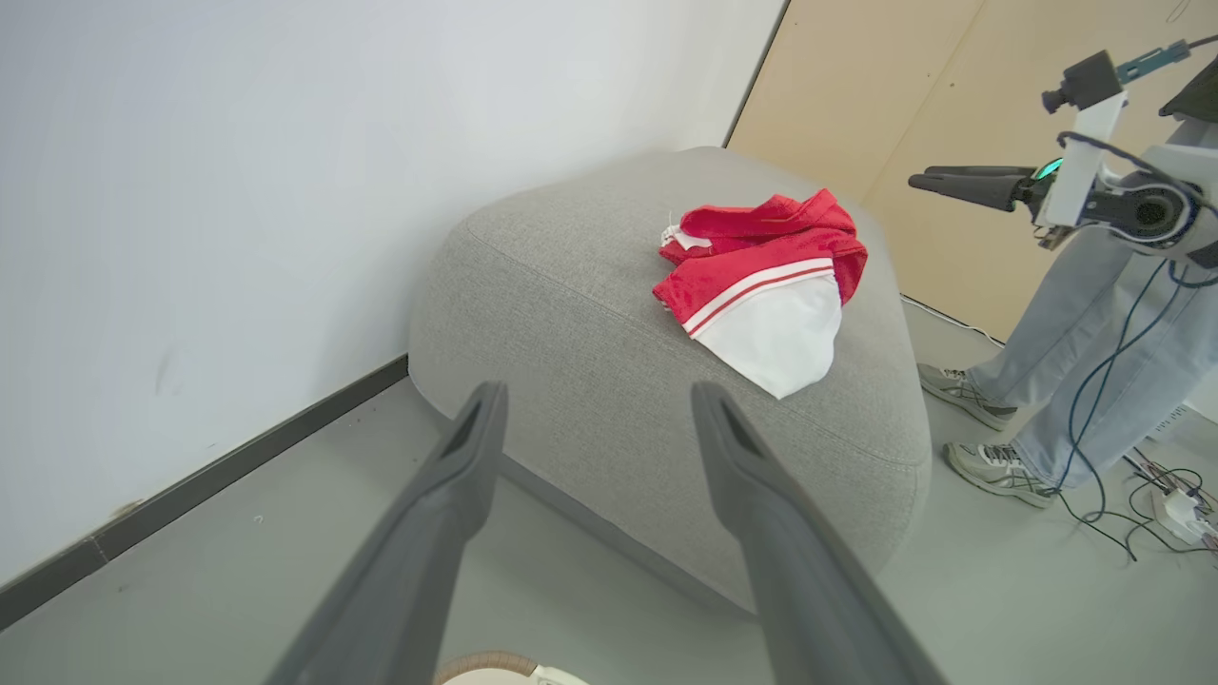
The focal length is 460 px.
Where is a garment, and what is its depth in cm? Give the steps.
Location: (758, 286)
Edge pixels: (711, 349), (826, 190)
Size in the image = √((826 - 711)² + (349 - 190)²) = 196 px
Actual size ≈ 17.9 cm
Depth = focal length × actual size / size in the image = 460 × 17.9 / 196 = 42.0 cm
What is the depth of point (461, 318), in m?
0.462
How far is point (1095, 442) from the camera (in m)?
0.810
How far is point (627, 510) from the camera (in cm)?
46.0
